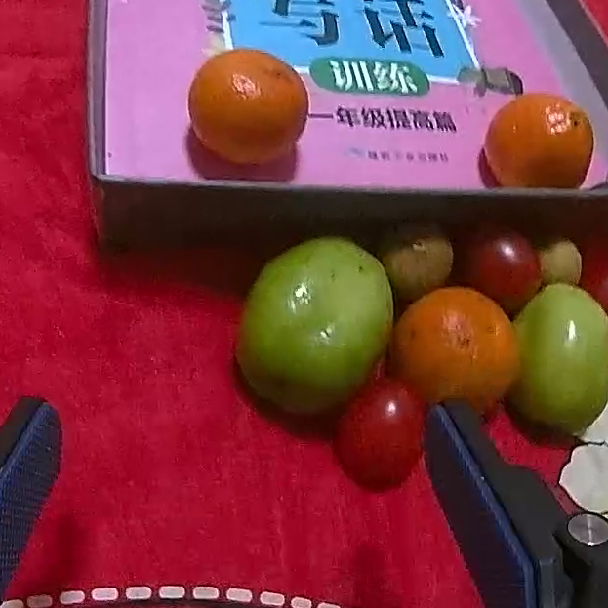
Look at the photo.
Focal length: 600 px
Question: Of the two objects the cherry tomato at x=377, y=428 and the big green fruit at x=317, y=310, which is shorter lengthwise in real life?
Answer: The cherry tomato.

Question: Where the big green fruit at x=317, y=310 is the reference, is the smaller green fruit at x=561, y=257 right or left of it in the photo?
Answer: Right.

Question: Imagine someone sliding the smaller green fruit at x=561, y=257 over to the cherry tomato at x=377, y=428. Right or left, in the image?
Answer: Left.

Question: In image coordinates, must the cherry tomato at x=377, y=428 move up or down to reach the smaller green fruit at x=561, y=257?
Answer: Up.

Question: To reach the big green fruit at x=317, y=310, which vertical direction in the picture must the cherry tomato at x=377, y=428 travel?
Answer: Up.

